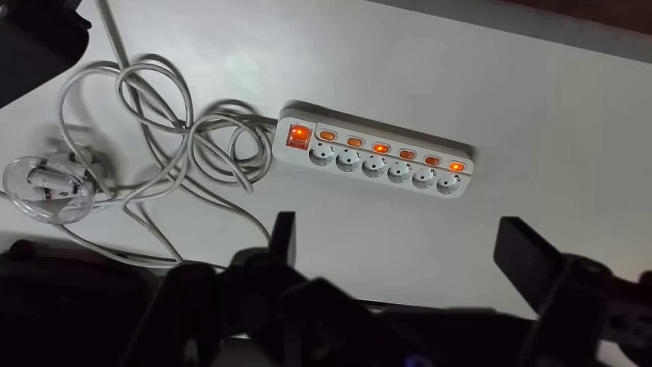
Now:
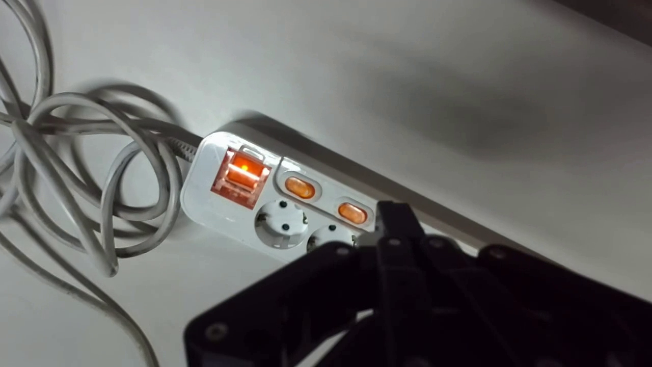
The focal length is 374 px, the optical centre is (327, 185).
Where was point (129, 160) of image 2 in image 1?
[236, 137]
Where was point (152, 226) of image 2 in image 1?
[255, 167]
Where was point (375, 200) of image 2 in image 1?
[364, 133]
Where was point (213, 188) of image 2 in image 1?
[286, 144]
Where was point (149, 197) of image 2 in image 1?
[250, 153]
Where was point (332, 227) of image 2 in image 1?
[346, 150]
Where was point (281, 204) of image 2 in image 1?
[319, 144]
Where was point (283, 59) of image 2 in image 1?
[305, 72]
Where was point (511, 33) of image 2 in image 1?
[418, 35]
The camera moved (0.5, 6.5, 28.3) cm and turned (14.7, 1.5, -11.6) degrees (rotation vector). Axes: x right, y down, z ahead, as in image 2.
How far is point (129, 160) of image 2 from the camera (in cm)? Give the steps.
Same point in image 1: (236, 137)
Lens distortion: small
Corrected for the turn = (236, 137) rotated by (-14.7, -1.5, 11.6) degrees = (228, 214)
Shift in x = 228 - 129 = 99 px
Pixels from centre = 228 - 327 = -99 px
Depth = (focal length * move right - pixels from centre * move ahead) / shift = (374 * 0.5 - (-99) * 28.3) / 99 = (187 - (-2801.7)) / 99 = 2988.7 / 99 = 30.2 cm
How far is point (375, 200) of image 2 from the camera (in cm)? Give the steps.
Same point in image 1: (364, 133)
Lens distortion: small
Corrected for the turn = (364, 133) rotated by (-14.7, -1.5, 11.6) degrees = (354, 236)
Shift in y = 236 - 200 = 36 px
Pixels from centre = 236 - 185 = 51 px
Depth = (focal length * move down - pixels from centre * move ahead) / shift = (374 * 6.5 - 51 * 28.3) / 36 = (2431 - 1443.3) / 36 = 987.7 / 36 = 27.4 cm
